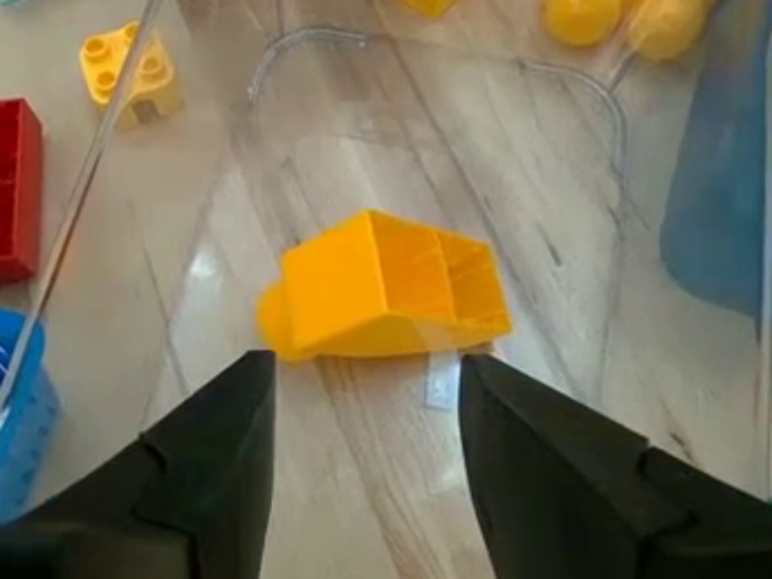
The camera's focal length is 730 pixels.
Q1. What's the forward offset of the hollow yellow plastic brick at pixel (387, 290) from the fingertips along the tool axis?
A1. about 8.6 cm

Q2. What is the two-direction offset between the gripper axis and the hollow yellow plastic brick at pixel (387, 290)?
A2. 1.2 cm to the right and 2.1 cm down

